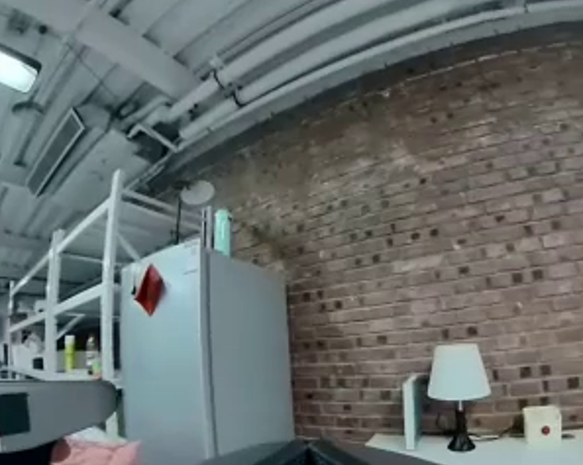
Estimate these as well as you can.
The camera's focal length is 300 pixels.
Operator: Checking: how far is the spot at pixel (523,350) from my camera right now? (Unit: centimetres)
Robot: Roughly 80.5 cm
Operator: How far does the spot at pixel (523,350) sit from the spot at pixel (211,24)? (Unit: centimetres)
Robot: Roughly 212.7 cm
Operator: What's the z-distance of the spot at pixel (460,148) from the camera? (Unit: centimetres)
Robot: Roughly 113.9 cm
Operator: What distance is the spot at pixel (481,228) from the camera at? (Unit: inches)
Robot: Roughly 39.7 in
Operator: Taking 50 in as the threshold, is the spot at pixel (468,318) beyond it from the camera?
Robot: No
